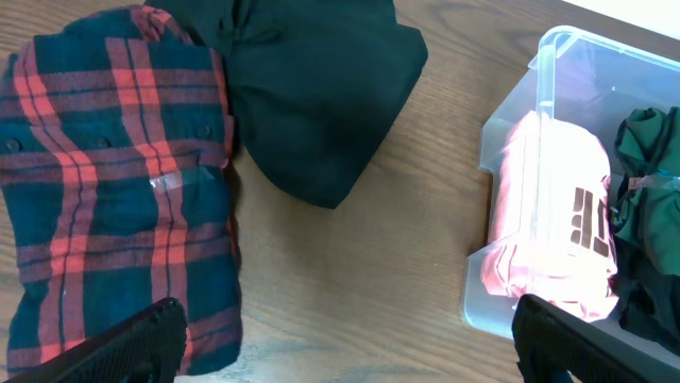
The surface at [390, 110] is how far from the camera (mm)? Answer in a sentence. It's 364mm away.
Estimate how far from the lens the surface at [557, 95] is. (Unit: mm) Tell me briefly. About 344mm from the camera.
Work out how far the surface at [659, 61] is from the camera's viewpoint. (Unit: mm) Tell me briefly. 285mm or so.
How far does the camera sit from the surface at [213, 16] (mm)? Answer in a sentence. The camera is 337mm from the surface at [213, 16].
